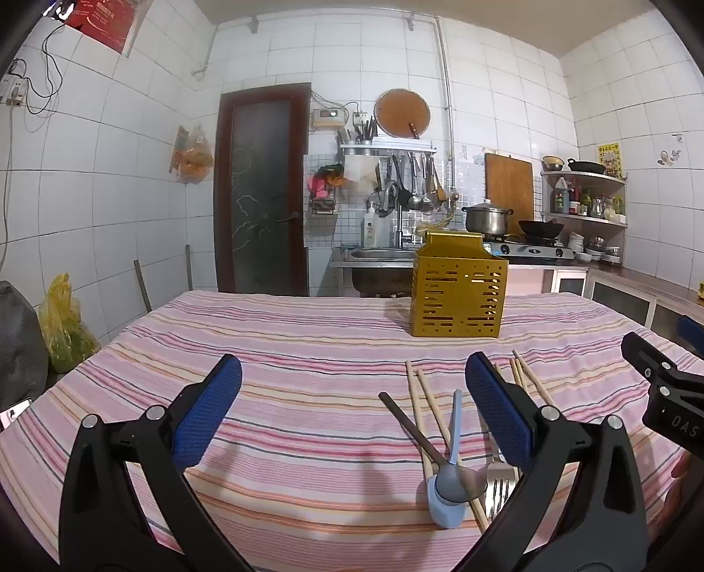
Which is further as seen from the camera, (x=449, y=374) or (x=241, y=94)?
(x=241, y=94)

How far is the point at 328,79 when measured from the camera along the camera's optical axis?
1466 millimetres

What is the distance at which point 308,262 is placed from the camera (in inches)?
68.34

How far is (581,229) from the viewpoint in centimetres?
164.3

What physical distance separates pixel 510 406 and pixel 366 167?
157.6 centimetres

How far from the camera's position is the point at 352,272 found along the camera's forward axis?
126.8cm

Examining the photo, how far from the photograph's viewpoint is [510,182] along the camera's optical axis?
1.619 metres

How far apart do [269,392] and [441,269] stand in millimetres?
294

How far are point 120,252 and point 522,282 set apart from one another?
6.893 ft

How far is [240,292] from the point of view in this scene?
1.797 meters

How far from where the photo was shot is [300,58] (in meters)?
1.416

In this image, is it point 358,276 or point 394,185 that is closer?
point 358,276

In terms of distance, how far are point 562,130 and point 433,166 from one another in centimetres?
141.6

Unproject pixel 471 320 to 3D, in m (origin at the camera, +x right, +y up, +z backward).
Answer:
(0.194, -0.064, -0.407)

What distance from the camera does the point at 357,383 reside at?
298mm

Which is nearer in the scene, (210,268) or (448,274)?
(448,274)

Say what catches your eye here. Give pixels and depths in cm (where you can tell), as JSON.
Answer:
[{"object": "light blue spoon", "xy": [446, 516]}, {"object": "metal fork", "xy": [497, 478], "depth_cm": 13.8}, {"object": "sink", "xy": [374, 255]}, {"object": "dark-handled spoon", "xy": [418, 434], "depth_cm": 20.7}, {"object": "yellow slotted utensil holder", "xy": [458, 293], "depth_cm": 40.1}, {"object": "table", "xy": [286, 335], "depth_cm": 41.3}]

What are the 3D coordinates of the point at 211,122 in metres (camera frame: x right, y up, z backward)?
(-0.992, 1.116, -1.501)
